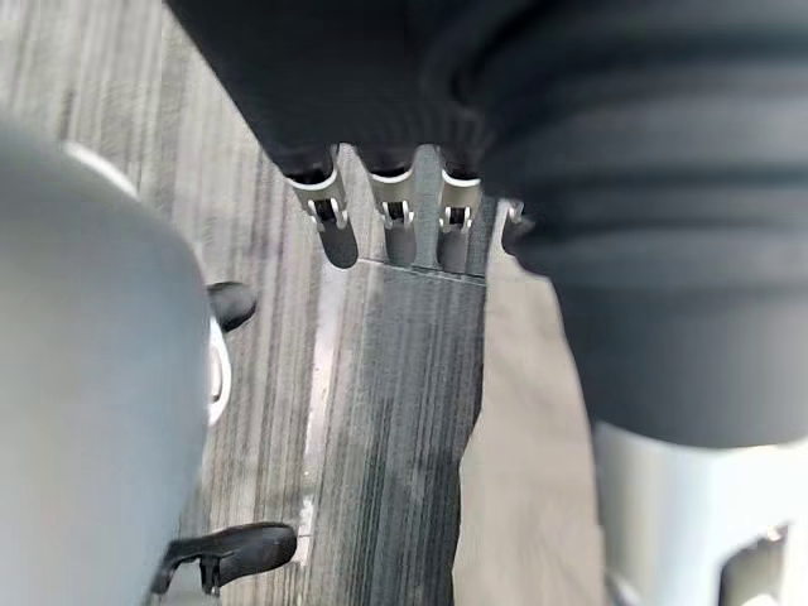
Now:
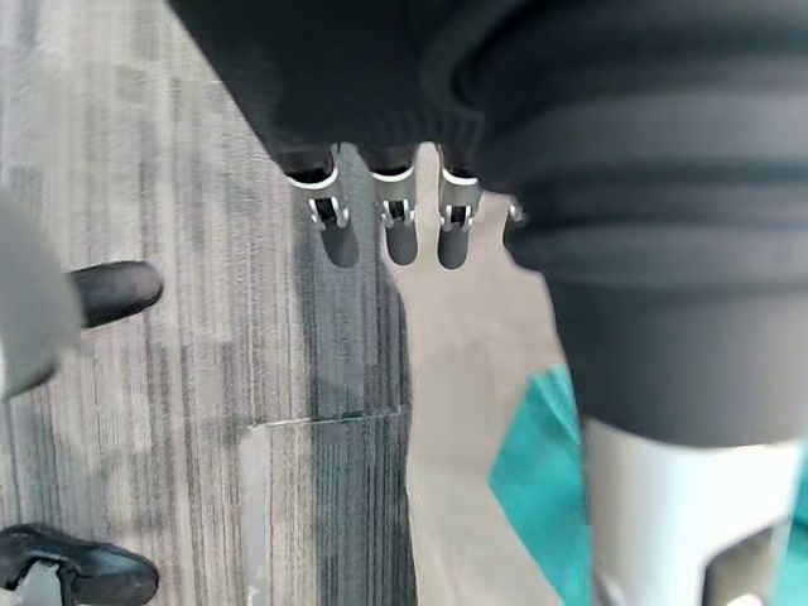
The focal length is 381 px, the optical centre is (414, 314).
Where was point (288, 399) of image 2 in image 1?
hidden
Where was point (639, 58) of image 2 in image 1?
on the gripper
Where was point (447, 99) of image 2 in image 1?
on the gripper
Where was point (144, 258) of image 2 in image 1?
hidden
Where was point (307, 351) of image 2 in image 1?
hidden
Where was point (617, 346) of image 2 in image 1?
on the gripper
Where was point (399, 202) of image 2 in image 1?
on the gripper
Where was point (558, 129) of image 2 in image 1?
on the gripper
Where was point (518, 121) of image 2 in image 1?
on the gripper
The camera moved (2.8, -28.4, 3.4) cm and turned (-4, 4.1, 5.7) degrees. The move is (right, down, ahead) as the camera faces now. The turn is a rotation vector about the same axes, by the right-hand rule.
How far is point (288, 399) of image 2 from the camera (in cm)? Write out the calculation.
Match in image 1: hidden, so can't triangulate
Depth by eye ≈ 64.6 cm
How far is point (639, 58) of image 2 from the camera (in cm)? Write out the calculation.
Match in image 1: it moves with the camera, so can't triangulate
Depth by eye ≈ 3.9 cm
